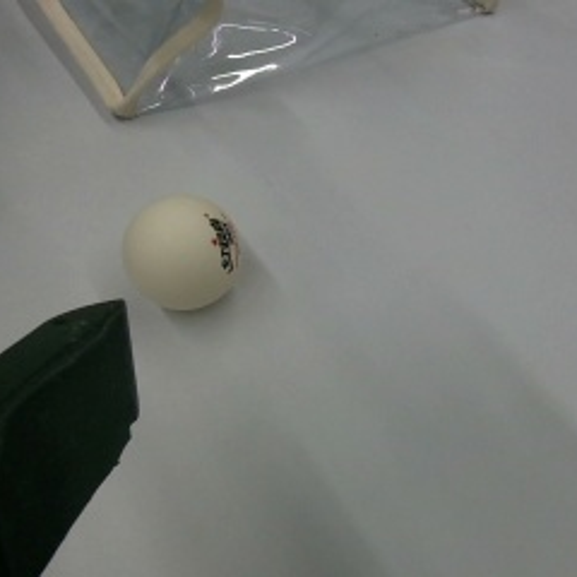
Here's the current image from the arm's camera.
Can you estimate how wide the ball actually is? About 37 mm.
